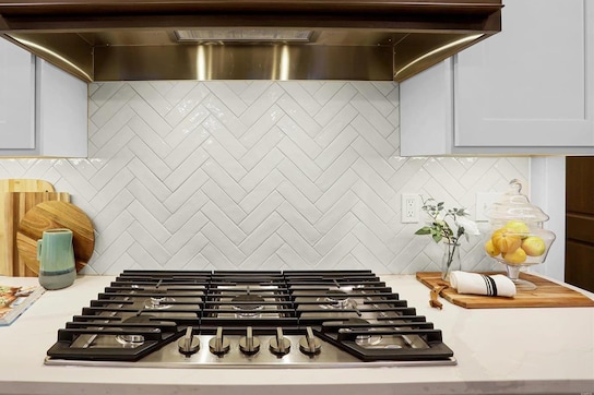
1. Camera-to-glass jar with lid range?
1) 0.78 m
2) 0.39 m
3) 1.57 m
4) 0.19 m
3)
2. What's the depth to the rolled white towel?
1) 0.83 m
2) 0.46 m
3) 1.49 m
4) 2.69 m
3)
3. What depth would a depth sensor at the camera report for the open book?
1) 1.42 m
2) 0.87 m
1)
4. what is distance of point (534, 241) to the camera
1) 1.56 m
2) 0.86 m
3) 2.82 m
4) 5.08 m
1)
